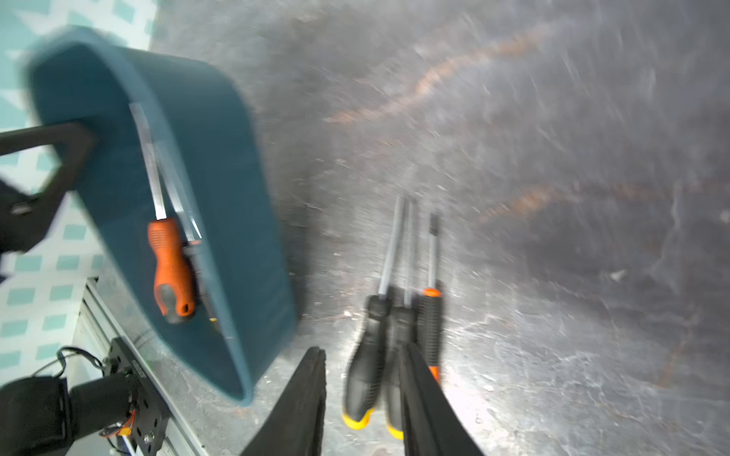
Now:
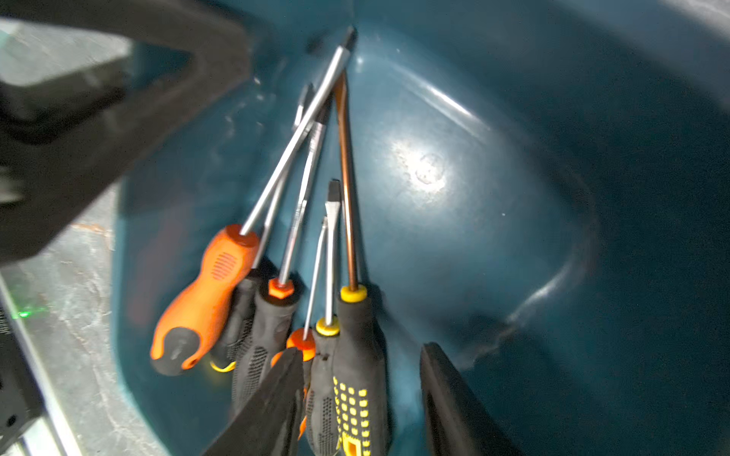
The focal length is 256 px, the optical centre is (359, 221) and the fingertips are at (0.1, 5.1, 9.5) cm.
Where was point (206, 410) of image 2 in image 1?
[211, 342]
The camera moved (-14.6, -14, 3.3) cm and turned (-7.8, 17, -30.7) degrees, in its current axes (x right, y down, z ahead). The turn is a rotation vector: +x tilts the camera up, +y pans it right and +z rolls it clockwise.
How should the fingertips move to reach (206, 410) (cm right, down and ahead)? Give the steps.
Match in image 1: (211, 342)
Lens distortion: small
Without the rotation = (211, 342) rotated by (7.8, -17, 30.7) degrees = (48, 195)
Shift in y = 195 - 410 = -215 px
Pixels from centre = 195 - 221 = -26 px
Depth = (focal length × move down - pixels from centre × move ahead) / shift = (256 × (-14) - (-26) × 3.3) / (-215) = (-3584 - (-85.8)) / (-215) = -3498.2 / (-215) = 16.3 cm
Right of the camera ≈ -9.8 cm
Down from the camera ≈ 11.3 cm
From the fingertips = (right, down, depth) - fingertips = (-9.8, 11.3, 16.3) - (0.1, 5.1, 9.5) = (-9.9, 6.2, 6.8) cm
Between the fingers? no
